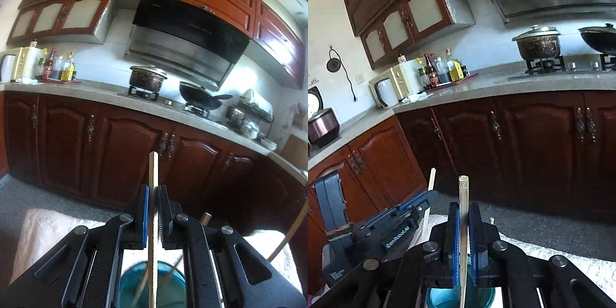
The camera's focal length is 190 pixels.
What is the distance between the camera and the teal cup at pixel (476, 307)?
a. 226mm b. 80mm c. 113mm d. 160mm
a
How far away from the viewer does the point at (487, 122) sit?
a. 909mm b. 1617mm
a
Let me know the depth of the point at (309, 124).
a. 1972mm b. 900mm c. 1332mm
b
Could you estimate how far the point at (314, 199) is from the camera?
a. 492mm b. 861mm
b
Find the real distance, not the image one, between the point at (309, 124) and the point at (311, 97).
a. 2182mm b. 1216mm c. 378mm d. 678mm
c
